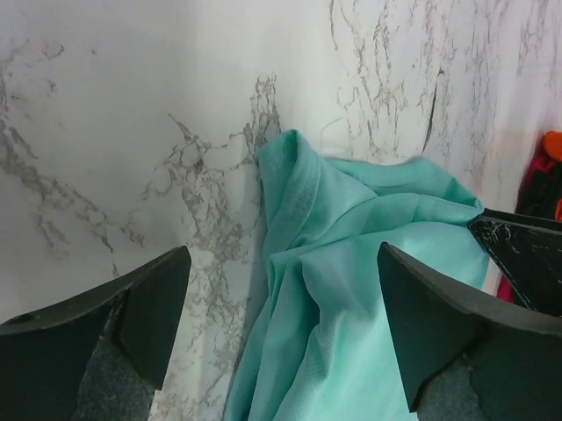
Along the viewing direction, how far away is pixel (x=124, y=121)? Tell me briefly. About 130 millimeters from the camera.
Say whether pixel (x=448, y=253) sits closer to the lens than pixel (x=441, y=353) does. no
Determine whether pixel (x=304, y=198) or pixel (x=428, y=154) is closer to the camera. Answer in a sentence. It looks like pixel (x=304, y=198) is nearer.
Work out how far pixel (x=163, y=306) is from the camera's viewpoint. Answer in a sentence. It's about 118 millimeters away.
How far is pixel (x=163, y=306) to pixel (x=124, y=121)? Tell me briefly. Just about 71 millimeters.
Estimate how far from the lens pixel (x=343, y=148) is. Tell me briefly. Roughly 210 millimeters from the viewpoint.
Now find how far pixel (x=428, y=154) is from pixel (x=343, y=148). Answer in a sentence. It comes to 100 millimeters.
